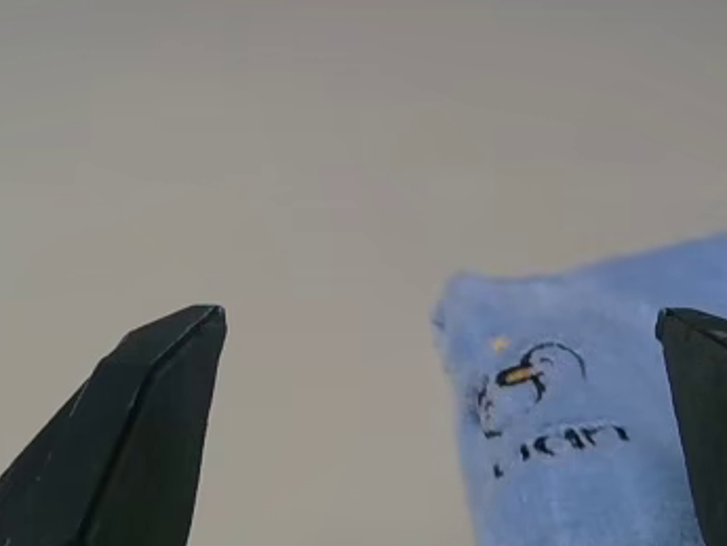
- sensor-to-point (24, 536) distance: 7.5 centimeters
- point (173, 439) distance from viewpoint: 10.3 centimeters
- point (671, 241) behind point (121, 498) (depth): 26.1 centimeters
- point (41, 481) z distance from camera: 8.1 centimeters
